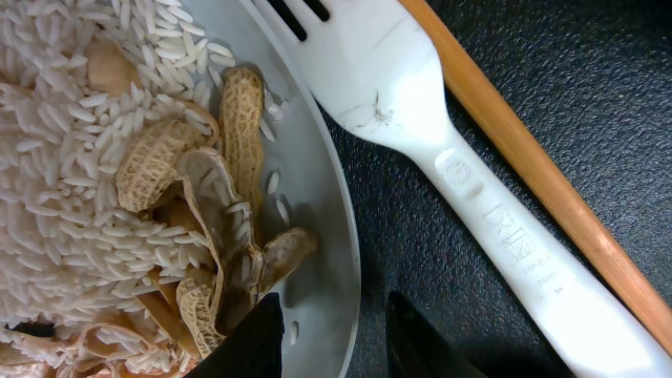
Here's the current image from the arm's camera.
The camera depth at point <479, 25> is 8 cm.
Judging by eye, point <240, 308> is 9 cm from the camera.
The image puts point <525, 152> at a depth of 8 cm.
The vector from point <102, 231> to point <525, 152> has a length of 11 cm.
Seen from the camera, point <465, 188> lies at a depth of 8 cm.
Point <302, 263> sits 10 cm from the camera.
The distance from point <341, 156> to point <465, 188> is 3 cm.
